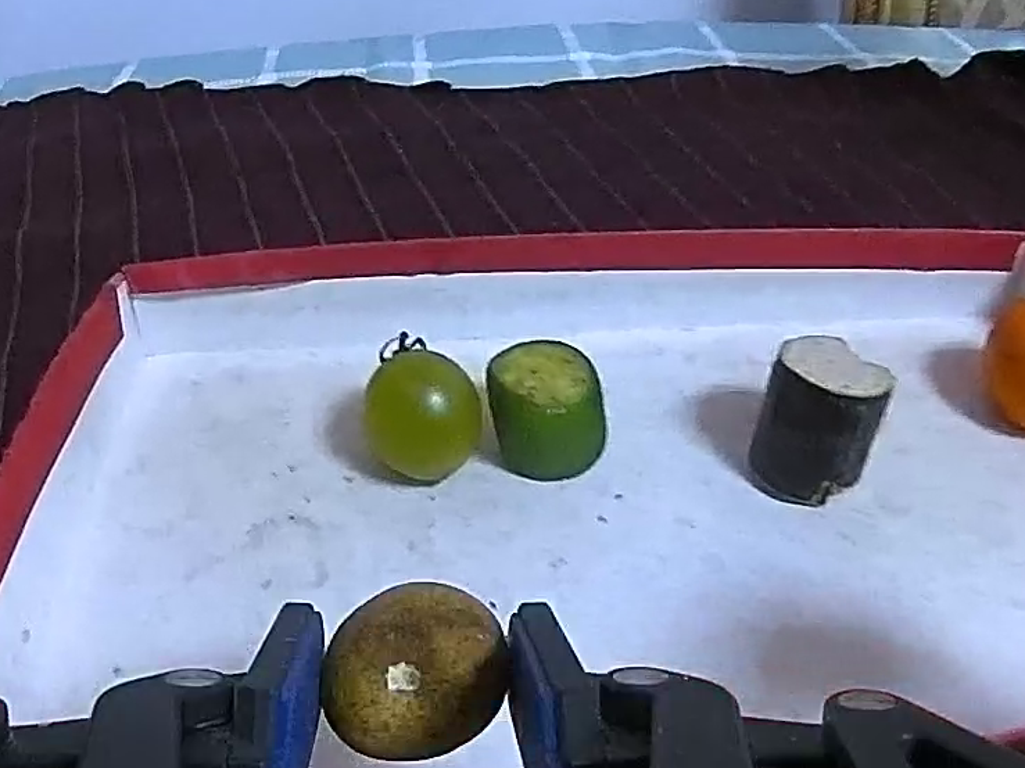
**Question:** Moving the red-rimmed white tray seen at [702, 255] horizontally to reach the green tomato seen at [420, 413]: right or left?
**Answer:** left

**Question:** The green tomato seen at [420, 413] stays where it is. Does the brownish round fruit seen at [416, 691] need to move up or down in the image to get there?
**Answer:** up

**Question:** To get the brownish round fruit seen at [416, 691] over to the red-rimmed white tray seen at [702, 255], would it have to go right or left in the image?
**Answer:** right

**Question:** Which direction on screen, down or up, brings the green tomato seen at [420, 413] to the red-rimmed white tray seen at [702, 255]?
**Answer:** up

